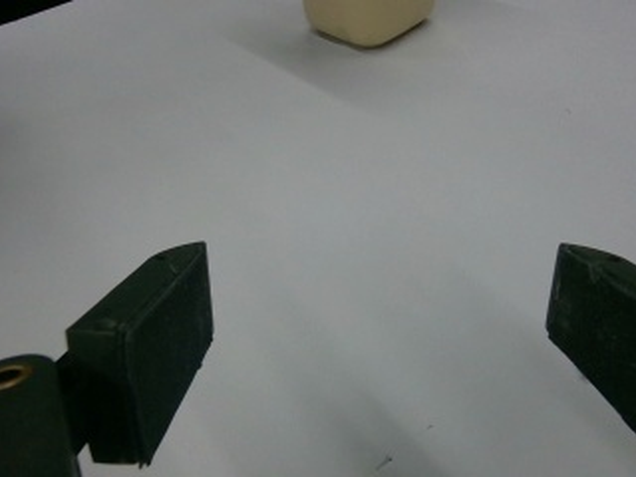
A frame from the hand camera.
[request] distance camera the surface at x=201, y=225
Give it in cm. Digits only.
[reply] 22.2
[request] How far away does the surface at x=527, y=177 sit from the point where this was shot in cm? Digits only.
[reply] 21.2
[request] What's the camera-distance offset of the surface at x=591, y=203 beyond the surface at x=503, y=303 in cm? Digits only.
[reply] 2.6
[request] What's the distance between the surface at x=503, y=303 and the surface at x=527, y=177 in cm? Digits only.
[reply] 7.7
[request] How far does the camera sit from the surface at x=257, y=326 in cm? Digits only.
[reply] 17.9
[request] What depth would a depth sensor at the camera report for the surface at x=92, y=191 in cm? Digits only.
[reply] 25.2
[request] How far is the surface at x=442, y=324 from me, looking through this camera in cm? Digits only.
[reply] 16.8
